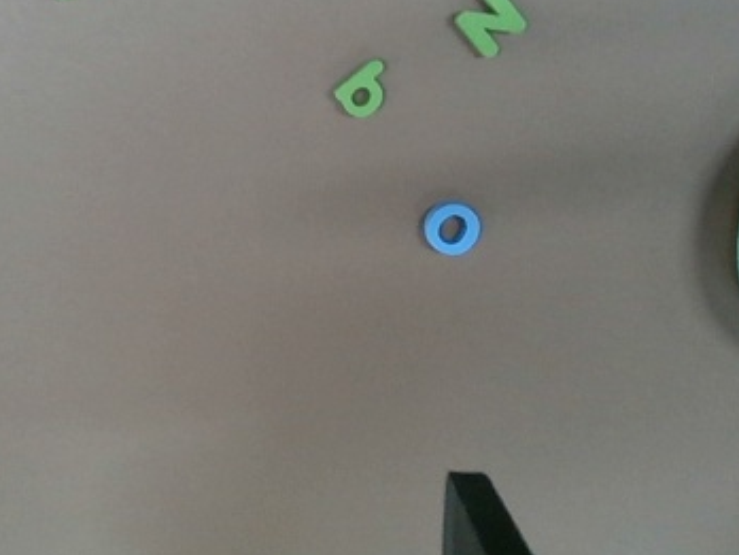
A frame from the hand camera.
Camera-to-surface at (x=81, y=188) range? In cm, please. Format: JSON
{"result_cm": 47.7}
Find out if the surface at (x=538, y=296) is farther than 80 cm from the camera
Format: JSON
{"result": false}
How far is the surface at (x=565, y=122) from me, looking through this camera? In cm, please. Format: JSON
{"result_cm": 50.8}
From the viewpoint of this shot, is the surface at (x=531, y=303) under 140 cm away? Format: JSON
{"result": true}
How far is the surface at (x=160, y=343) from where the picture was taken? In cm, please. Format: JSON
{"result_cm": 52.2}
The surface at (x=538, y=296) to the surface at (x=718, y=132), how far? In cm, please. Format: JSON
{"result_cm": 14.6}
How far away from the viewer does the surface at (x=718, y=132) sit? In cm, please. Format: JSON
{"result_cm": 52.5}
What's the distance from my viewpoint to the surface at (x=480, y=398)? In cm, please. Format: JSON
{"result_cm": 57.1}
